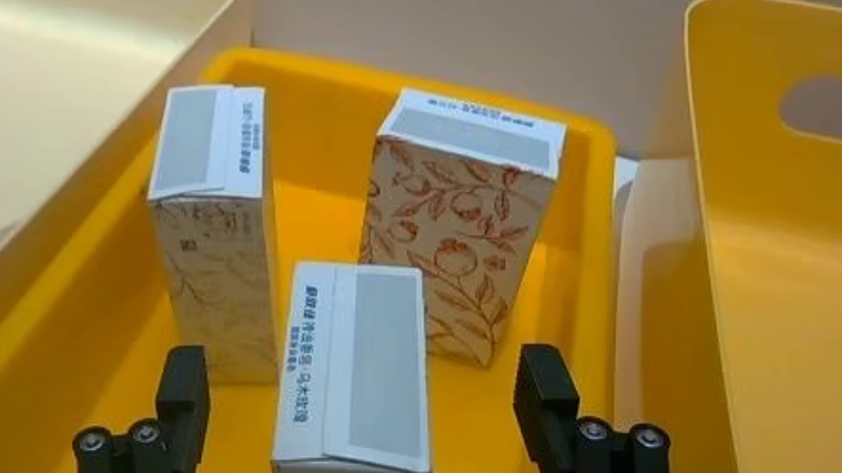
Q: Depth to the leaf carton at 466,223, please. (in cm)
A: 26.0
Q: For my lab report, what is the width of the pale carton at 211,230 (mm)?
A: 35
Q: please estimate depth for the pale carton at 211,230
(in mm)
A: 229
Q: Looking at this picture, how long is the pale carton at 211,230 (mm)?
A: 100
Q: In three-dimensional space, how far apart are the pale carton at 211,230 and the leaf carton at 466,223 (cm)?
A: 8.9
